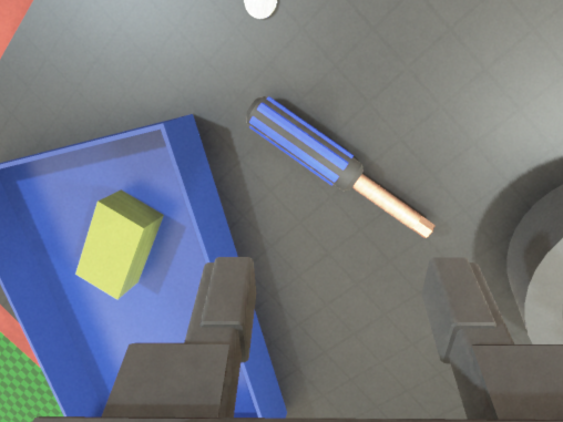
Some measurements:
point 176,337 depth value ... 0.346 meters
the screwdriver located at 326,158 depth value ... 0.240 meters
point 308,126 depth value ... 0.245 meters
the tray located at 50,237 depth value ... 0.347 meters
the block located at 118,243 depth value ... 0.296 meters
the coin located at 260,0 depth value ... 0.237 meters
